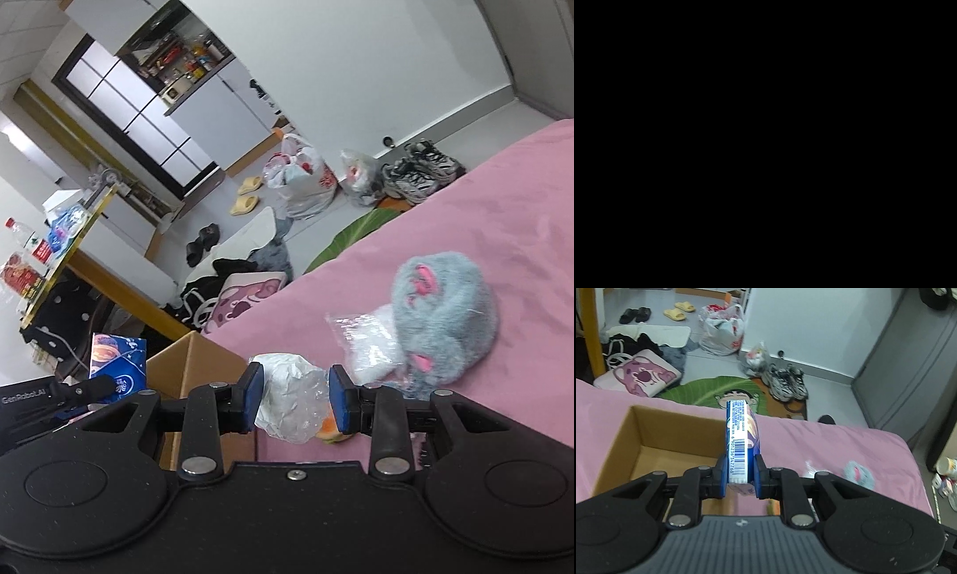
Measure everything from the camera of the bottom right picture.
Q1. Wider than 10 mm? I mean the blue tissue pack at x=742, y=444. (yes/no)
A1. yes

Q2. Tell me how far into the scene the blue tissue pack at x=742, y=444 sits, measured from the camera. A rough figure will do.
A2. about 142 mm

